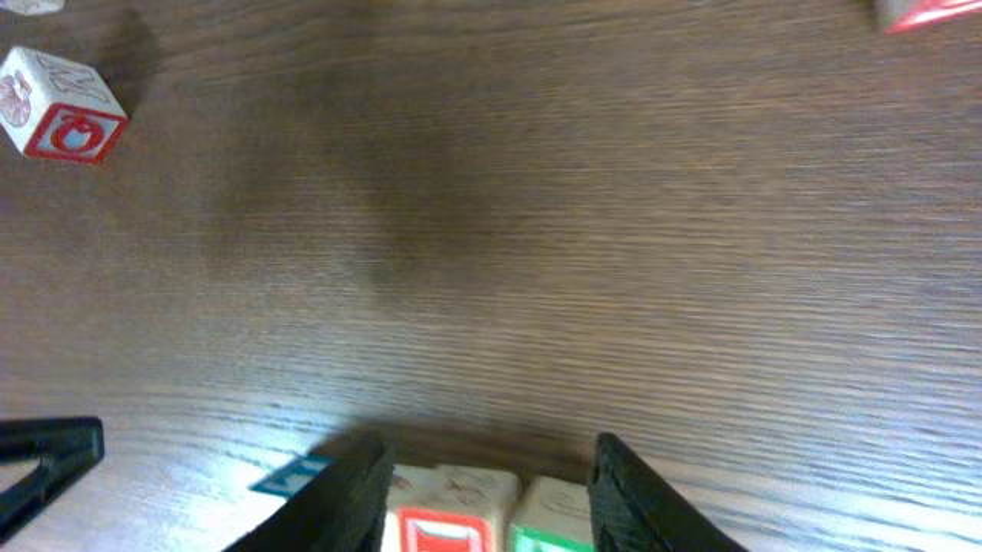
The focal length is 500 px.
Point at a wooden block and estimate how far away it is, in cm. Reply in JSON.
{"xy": [63, 120], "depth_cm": 20.4}
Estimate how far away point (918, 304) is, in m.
0.130
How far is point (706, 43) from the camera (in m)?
0.143
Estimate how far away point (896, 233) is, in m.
0.131
